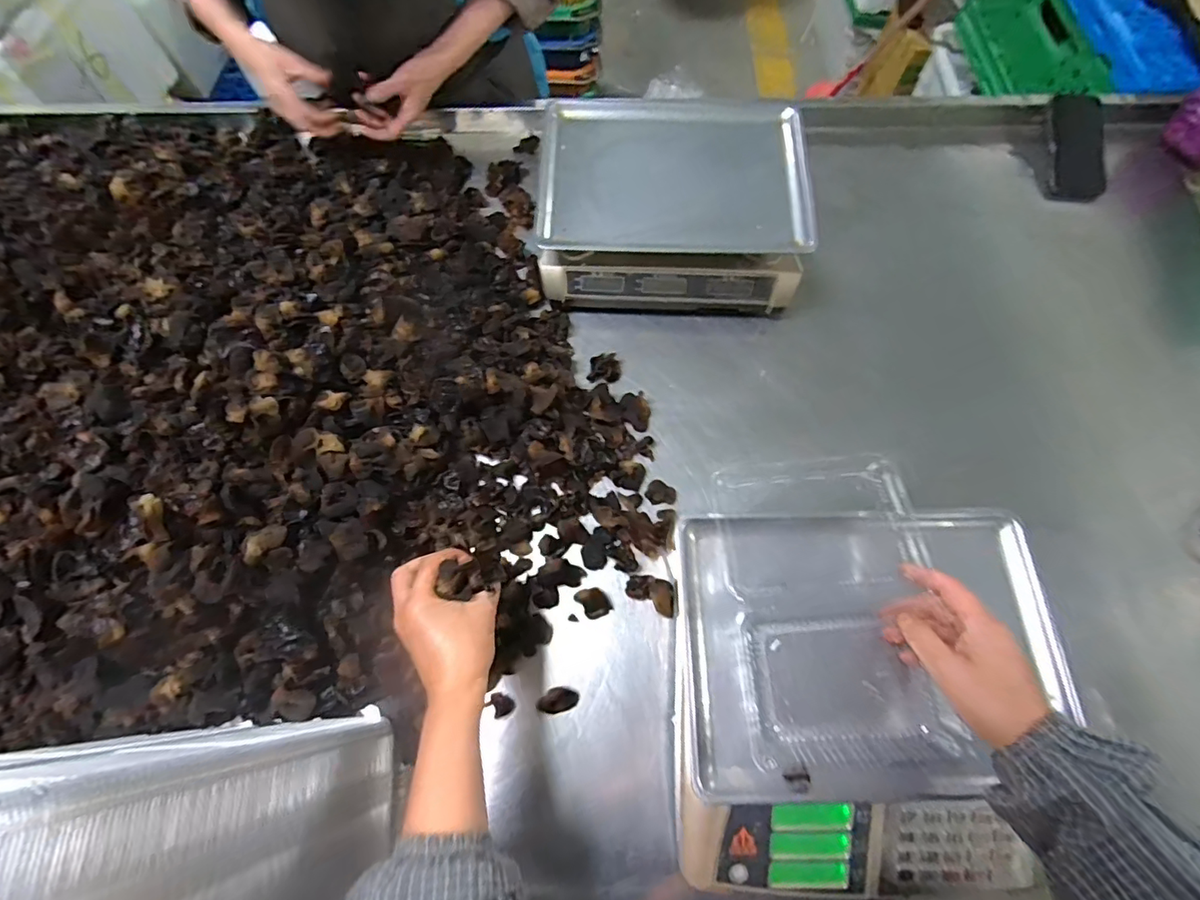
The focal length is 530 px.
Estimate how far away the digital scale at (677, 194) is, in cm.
73.3
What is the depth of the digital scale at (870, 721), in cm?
49.5
